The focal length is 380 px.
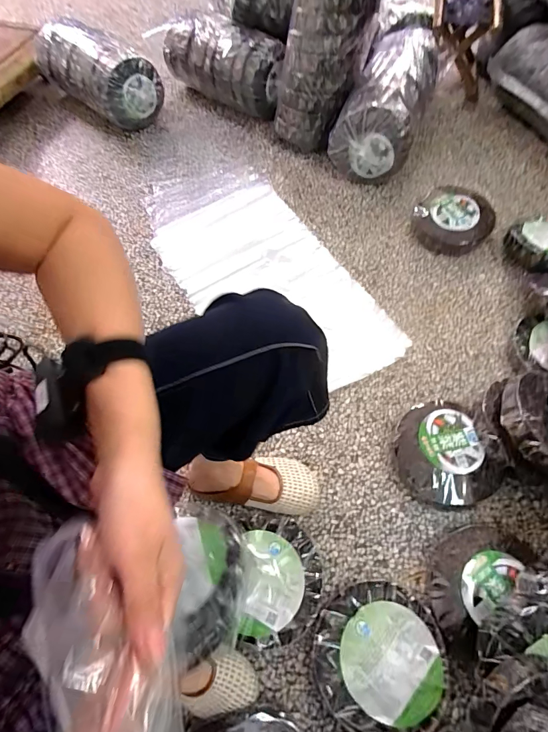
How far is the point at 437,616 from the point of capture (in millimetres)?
614

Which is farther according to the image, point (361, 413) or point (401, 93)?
point (401, 93)

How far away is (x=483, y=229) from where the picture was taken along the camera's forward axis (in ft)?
3.088

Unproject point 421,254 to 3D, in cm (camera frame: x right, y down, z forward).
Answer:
(38.4, -28.9, 99.6)

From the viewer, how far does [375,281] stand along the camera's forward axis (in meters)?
0.968

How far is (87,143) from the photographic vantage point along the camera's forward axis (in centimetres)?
130.2

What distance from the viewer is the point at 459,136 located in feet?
4.002

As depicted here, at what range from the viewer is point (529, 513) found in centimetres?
70.9

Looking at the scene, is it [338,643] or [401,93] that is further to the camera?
[401,93]

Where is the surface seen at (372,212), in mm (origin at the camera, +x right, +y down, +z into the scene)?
(277, -430, 1075)

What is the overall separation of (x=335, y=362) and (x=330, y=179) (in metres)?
0.624

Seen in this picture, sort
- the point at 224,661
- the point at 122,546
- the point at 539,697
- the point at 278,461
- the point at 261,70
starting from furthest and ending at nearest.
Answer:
the point at 261,70 > the point at 278,461 > the point at 224,661 > the point at 539,697 > the point at 122,546

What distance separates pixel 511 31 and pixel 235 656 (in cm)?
188.1

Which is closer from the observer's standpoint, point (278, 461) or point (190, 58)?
point (278, 461)

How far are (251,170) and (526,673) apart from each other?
127.0cm

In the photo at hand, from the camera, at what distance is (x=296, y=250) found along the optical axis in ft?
3.312

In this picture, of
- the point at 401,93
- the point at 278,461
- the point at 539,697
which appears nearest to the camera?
the point at 539,697

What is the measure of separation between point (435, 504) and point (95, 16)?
2.369 m

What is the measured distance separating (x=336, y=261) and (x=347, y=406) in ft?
1.321

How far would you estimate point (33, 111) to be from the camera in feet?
4.565

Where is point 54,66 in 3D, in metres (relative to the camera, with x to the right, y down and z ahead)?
(-0.717, -0.978, 1.251)

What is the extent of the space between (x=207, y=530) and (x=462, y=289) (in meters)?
0.799

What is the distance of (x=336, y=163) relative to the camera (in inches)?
43.56
